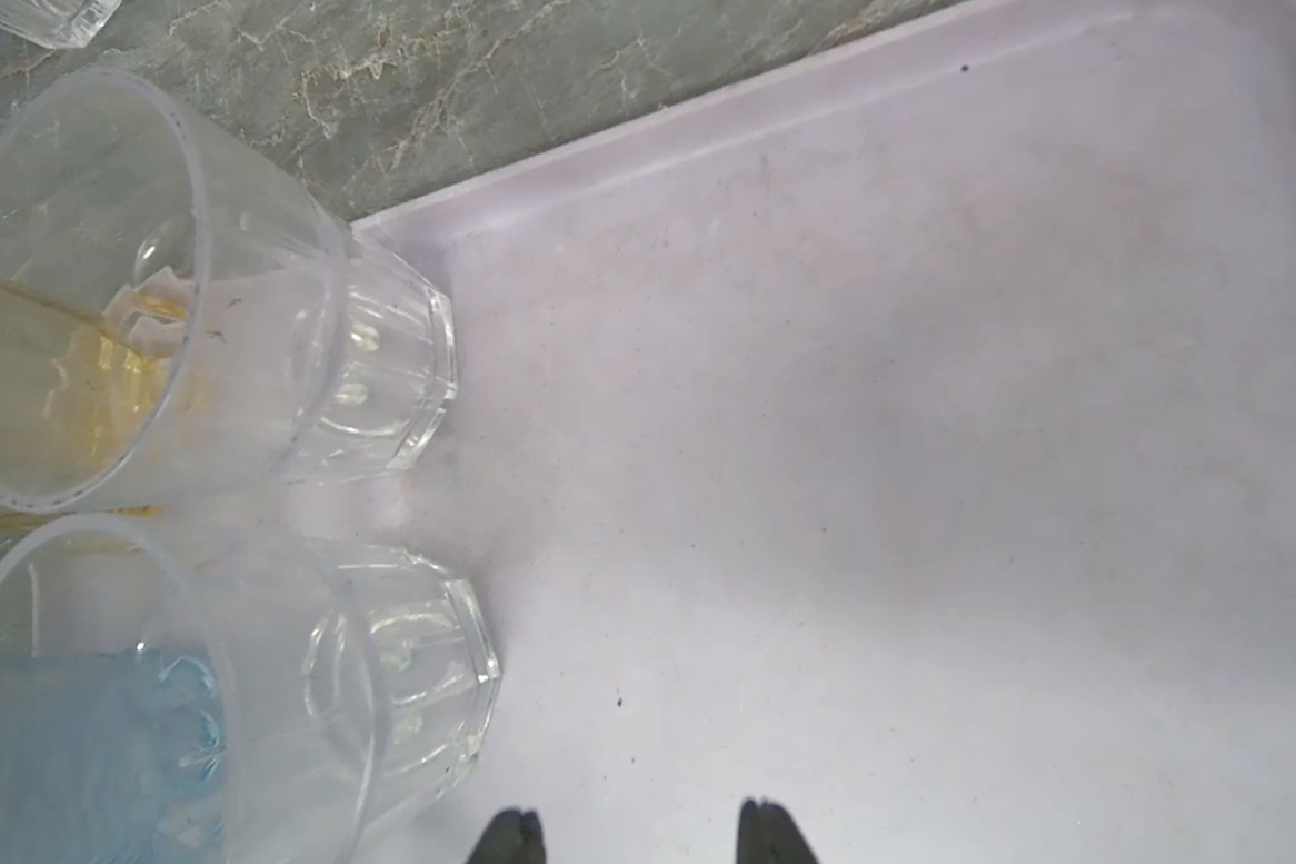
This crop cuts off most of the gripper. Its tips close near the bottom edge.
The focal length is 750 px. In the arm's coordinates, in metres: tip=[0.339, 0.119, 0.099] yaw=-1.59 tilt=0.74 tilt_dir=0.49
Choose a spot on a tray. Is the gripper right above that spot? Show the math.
Tray: at (951, 478)
Spot straight below the gripper: (780, 706)
Gap right in the image: about 0.040 m
Gap up in the image: about 0.048 m
Image right, in the arm's axes = (cos(yaw), sin(yaw)) = (cos(-1.59), sin(-1.59)) = (-0.019, -1.000)
Image up, in the arm's axes = (-sin(yaw), cos(yaw)) = (1.000, -0.019)
Move = gap right * image right + gap up * image up = 0.040 * (-0.019, -1.000) + 0.048 * (1.000, -0.019) = (0.047, -0.041) m
New position = tip + move = (0.339, 0.119) + (0.047, -0.041) = (0.386, 0.078) m
Length of the move = sqrt(0.047^2 + (-0.041)^2) = 0.062 m
Lined up (within 0.02 m)? 0.062 >= 0.02, so no
